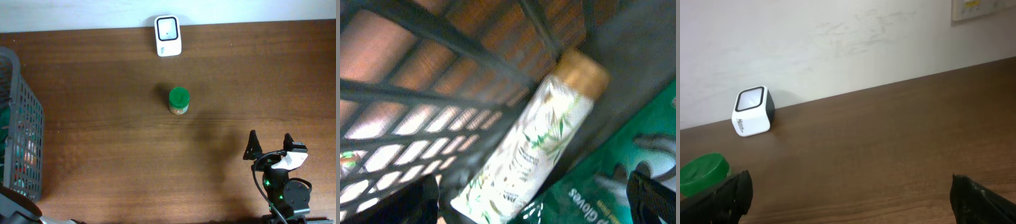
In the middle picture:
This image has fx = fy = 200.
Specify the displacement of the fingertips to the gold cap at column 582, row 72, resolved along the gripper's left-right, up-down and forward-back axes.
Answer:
Right by 0.039 m, then up by 0.031 m, then forward by 0.085 m
